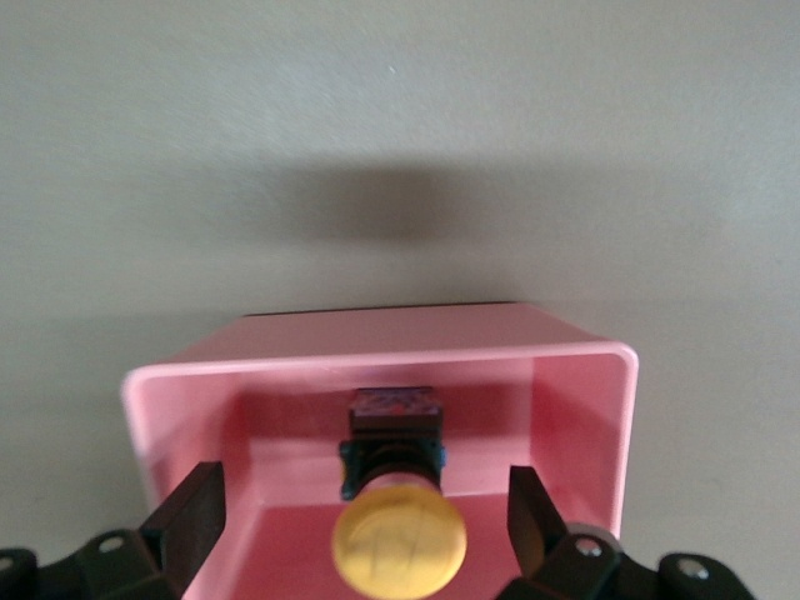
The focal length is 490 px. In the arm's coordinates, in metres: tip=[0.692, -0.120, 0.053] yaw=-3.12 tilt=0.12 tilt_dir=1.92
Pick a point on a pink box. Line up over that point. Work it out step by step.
Pink box: at (376, 344)
Spot straight below the gripper: (371, 478)
Offset right in the image ~ 0.003 m
Offset up in the image ~ 0.047 m
Image right, in the arm's axes = (cos(yaw), sin(yaw)) = (cos(-3.12), sin(-3.12)) = (-1.000, -0.022)
Image up, in the arm's axes = (-sin(yaw), cos(yaw)) = (0.022, -1.000)
Move = offset right * image right + offset up * image up = 0.003 * (-1.000, -0.022) + 0.047 * (0.022, -1.000) = (-0.002, -0.047) m
Goal = tip + move = (0.692, -0.120) + (-0.002, -0.047) = (0.690, -0.167) m
Length of the move = sqrt((-0.002)**2 + (-0.047)**2) = 0.047 m
Lined up already (within 0.02 m)? 0.047 >= 0.02, so no
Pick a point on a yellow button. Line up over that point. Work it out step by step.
Yellow button: at (398, 536)
Spot straight below the gripper: (371, 478)
Offset right in the image ~ 0.008 m
Offset up in the image ~ 0.000 m
Image right, in the arm's axes = (cos(yaw), sin(yaw)) = (cos(-3.12), sin(-3.12)) = (-1.000, -0.022)
Image up, in the arm's axes = (-sin(yaw), cos(yaw)) = (0.022, -1.000)
Move = offset right * image right + offset up * image up = 0.008 * (-1.000, -0.022) + 0.000 * (0.022, -1.000) = (-0.008, 0.000) m
Goal = tip + move = (0.692, -0.120) + (-0.008, 0.000) = (0.684, -0.120) m
Length of the move = sqrt((-0.008)**2 + 0.000**2) = 0.008 m
Lined up already (within 0.02 m)? 0.008 < 0.02, so yes
